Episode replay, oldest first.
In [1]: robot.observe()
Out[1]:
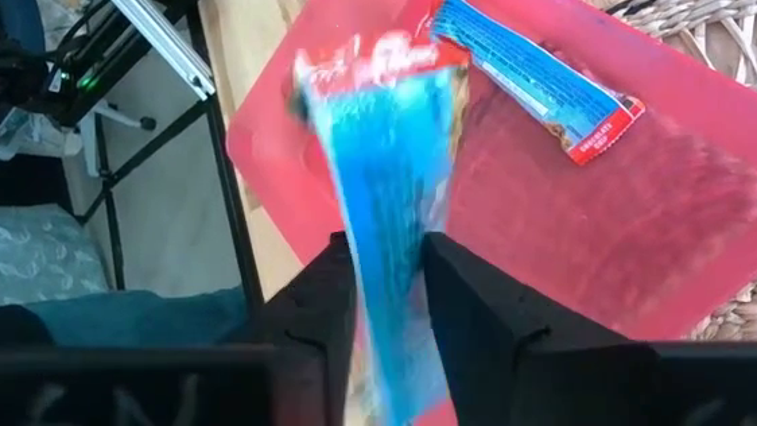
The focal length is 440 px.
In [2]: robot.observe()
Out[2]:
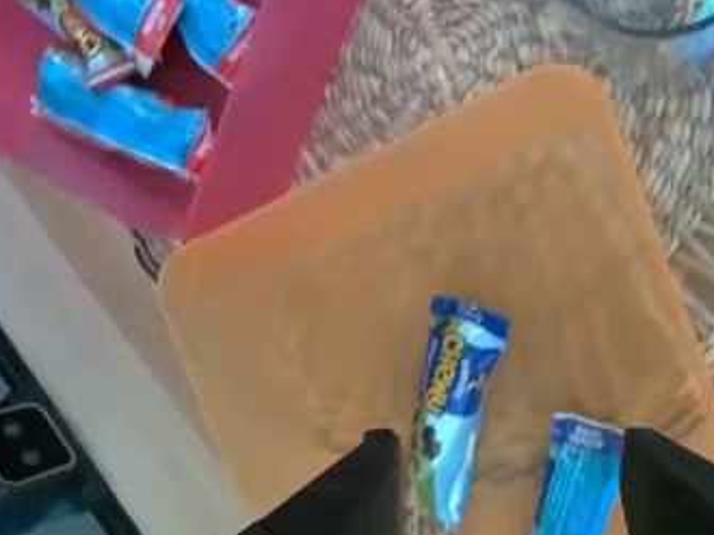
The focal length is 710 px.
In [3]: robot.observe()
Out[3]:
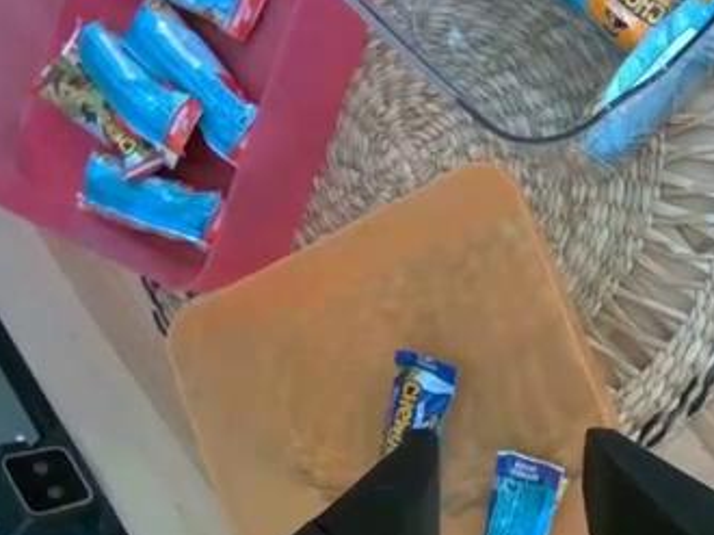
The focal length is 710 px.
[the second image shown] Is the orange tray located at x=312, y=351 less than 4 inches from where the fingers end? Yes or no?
no

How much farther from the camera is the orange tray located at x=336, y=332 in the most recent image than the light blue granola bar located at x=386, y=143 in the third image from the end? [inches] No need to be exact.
12 inches

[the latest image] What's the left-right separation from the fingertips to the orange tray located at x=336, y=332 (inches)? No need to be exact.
left 3 inches

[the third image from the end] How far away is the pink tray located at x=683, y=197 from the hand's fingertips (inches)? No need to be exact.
7 inches

